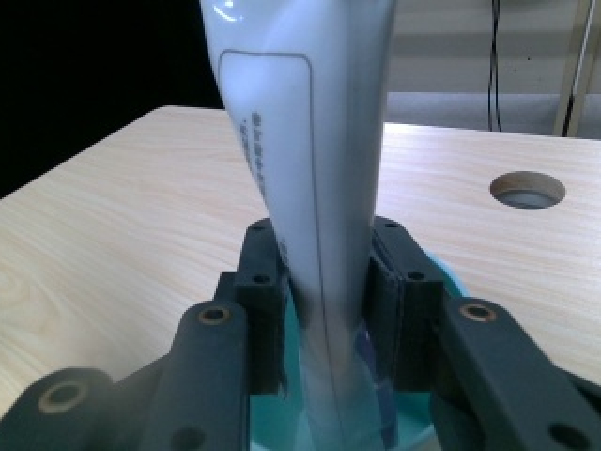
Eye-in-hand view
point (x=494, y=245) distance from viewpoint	0.28 meters
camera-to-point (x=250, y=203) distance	0.37 meters
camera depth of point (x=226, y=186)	0.41 meters
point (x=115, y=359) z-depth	0.26 meters
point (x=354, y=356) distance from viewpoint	0.09 meters
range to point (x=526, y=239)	0.27 meters
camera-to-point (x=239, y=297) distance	0.08 meters
